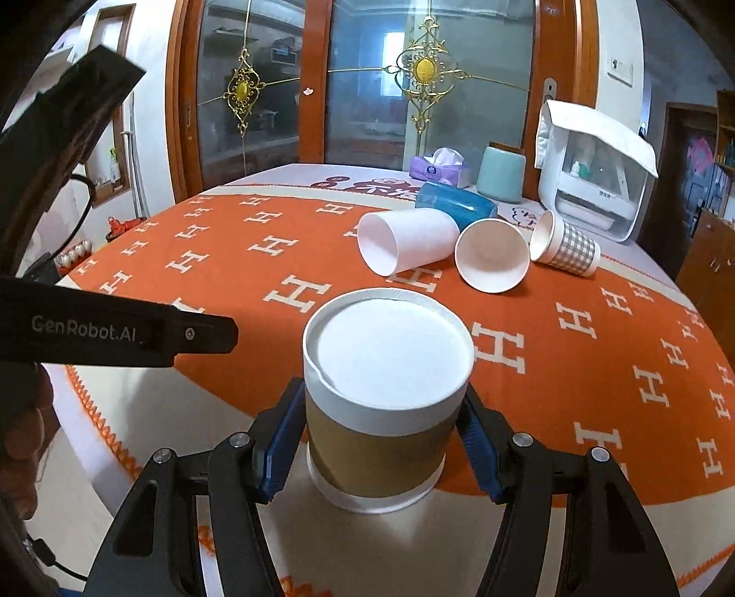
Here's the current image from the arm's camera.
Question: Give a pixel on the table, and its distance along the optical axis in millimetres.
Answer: (597, 391), 171 millimeters

